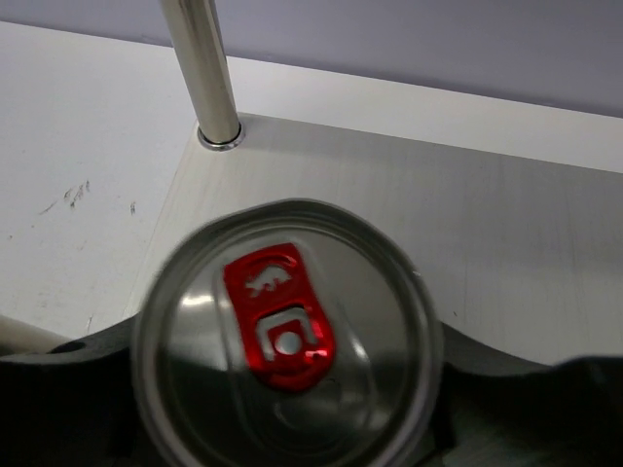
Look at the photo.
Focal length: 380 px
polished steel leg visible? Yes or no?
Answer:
yes
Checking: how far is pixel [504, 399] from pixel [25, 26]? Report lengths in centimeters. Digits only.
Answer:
50.4
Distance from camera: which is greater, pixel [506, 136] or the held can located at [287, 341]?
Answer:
pixel [506, 136]
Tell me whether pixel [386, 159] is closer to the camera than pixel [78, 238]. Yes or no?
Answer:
yes
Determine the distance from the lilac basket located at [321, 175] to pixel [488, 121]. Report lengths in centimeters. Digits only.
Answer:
not in this picture
